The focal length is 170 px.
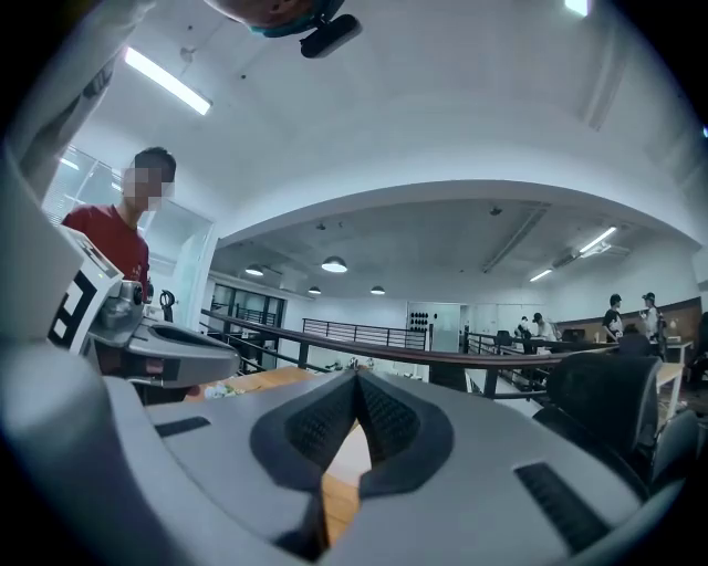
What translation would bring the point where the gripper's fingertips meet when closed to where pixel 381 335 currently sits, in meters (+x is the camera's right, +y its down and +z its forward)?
(0.846, 1.633, 5.654)

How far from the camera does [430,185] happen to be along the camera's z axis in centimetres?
103.7

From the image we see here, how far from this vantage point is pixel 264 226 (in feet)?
5.864

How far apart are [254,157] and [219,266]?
11.355 ft

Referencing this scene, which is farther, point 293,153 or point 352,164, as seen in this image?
point 293,153

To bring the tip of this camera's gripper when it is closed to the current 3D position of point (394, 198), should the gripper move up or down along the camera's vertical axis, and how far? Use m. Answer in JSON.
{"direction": "up", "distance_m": 0.771}

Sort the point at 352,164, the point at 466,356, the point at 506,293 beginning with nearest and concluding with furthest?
the point at 466,356 → the point at 352,164 → the point at 506,293

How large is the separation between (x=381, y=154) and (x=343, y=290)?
5161 millimetres

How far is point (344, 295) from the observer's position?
240.28 inches

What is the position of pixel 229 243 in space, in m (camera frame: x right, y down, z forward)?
(-2.071, -0.716, 2.288)

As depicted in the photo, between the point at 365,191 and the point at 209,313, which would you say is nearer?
the point at 365,191

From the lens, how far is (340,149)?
4.925ft

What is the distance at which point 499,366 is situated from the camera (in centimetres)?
68.0

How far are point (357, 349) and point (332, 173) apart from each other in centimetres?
157.7

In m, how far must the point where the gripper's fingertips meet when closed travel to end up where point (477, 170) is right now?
1.473

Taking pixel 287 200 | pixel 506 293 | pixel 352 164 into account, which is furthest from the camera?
pixel 506 293

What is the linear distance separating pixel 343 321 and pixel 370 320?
105.5 centimetres

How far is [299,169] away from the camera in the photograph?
169.2cm

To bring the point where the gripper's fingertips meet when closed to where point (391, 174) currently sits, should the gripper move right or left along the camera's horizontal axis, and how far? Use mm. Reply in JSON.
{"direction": "right", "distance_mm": 273}

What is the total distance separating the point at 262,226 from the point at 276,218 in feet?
0.984

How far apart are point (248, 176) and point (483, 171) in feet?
8.937

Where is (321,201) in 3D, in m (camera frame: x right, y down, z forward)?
(-0.318, -0.763, 1.370)

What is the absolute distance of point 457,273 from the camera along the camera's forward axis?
198.16 inches

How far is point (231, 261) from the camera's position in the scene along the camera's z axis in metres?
3.991

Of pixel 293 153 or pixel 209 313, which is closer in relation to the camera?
pixel 293 153

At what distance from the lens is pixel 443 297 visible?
5143 mm

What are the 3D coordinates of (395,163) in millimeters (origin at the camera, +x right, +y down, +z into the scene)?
(314, -1029, 1176)
